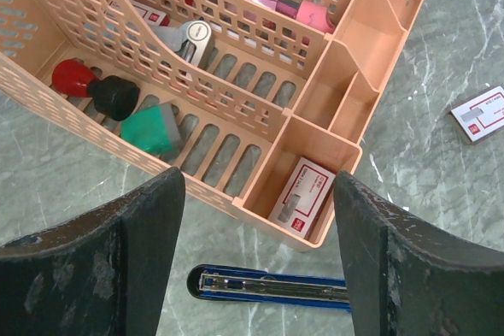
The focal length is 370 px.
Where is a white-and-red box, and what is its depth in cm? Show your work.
Pixel: (489, 111)
Edges: (477, 96), (496, 130)
Span in pixels = √((496 - 477)² + (130 - 96)²) = 39 px
Real span ≈ 4.0 cm
Distance = focal length · real span / span in pixels = 370 · 4.0 / 39 = 37.9 cm
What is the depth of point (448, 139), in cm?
38.3
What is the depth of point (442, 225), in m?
0.353
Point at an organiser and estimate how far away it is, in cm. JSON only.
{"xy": [43, 19], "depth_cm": 34.8}
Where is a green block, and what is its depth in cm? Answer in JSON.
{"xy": [149, 130], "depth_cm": 34.5}
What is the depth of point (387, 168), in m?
0.370
